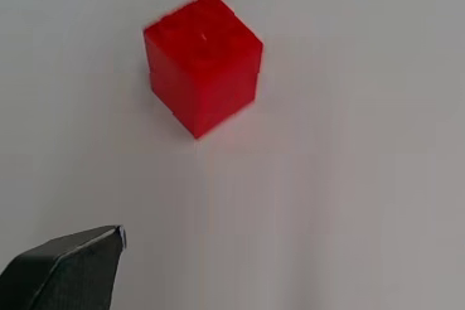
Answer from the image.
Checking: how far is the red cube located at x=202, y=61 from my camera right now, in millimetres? Depth: 190mm.
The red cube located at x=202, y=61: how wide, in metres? roughly 0.050m
